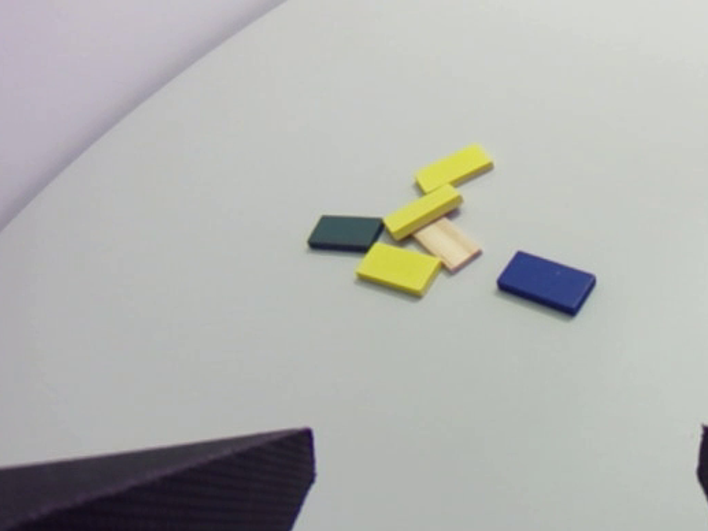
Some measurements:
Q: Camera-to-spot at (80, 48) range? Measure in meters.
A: 0.578
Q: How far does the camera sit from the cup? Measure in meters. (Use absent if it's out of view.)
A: absent
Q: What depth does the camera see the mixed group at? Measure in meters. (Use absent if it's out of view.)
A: 0.324
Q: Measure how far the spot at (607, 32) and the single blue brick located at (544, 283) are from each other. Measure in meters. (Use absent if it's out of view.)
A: 0.235
